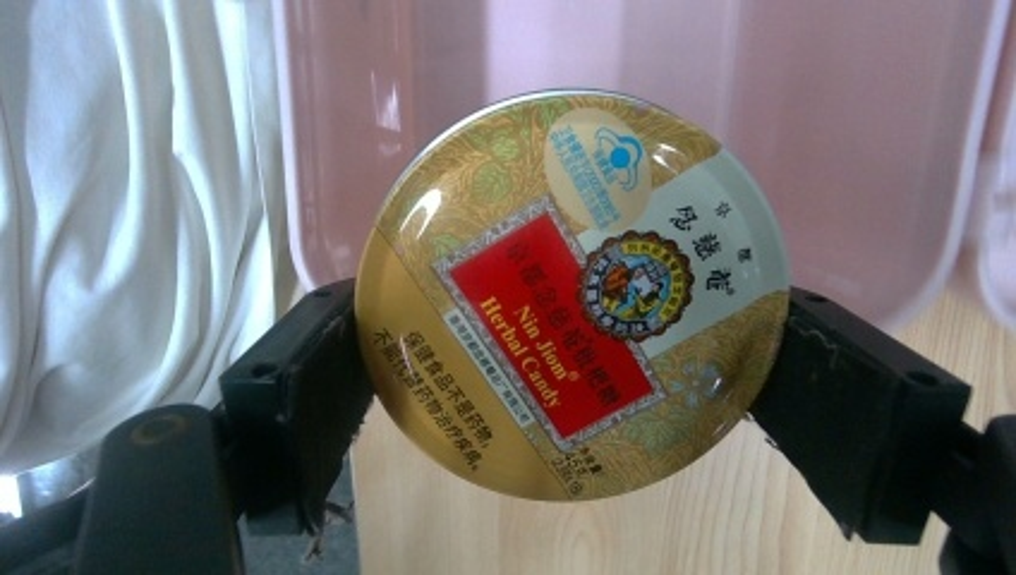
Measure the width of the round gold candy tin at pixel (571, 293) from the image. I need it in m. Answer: approx. 0.064 m
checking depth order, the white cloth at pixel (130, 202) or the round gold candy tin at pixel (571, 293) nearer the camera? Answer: the round gold candy tin
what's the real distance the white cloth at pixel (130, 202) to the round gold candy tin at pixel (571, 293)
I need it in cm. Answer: approx. 24.5 cm
